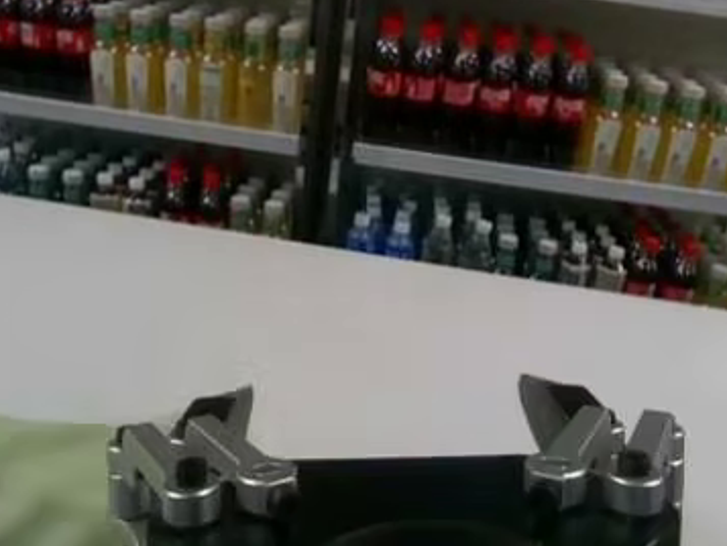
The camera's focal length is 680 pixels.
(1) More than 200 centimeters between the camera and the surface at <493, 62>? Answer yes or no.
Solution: No
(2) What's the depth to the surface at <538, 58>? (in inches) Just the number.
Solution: 49.3
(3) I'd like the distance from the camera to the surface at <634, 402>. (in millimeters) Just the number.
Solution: 458
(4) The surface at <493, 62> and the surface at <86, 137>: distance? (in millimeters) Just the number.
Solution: 974
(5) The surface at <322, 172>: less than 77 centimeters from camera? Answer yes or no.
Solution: No
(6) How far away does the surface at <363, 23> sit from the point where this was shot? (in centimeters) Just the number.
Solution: 123.8
